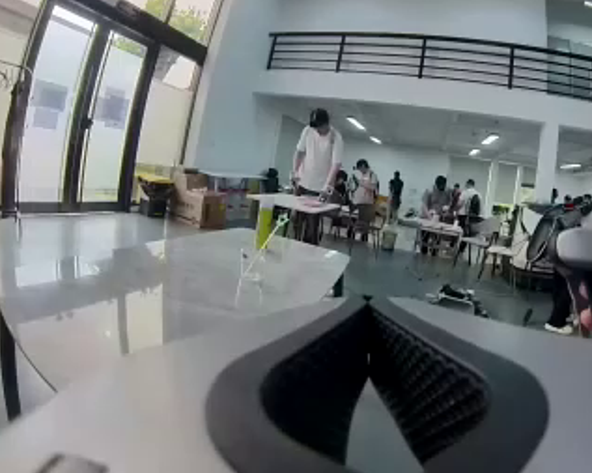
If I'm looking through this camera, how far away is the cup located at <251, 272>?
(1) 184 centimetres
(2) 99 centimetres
2
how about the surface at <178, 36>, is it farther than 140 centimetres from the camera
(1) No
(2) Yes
2
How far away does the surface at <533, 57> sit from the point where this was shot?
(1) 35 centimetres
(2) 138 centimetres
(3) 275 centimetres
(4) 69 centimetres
3
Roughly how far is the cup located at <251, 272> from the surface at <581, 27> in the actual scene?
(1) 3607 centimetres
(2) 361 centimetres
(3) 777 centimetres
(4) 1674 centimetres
3
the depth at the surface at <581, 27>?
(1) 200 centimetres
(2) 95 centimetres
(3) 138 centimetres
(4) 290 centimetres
4
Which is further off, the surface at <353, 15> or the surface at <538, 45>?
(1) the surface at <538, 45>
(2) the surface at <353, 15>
2
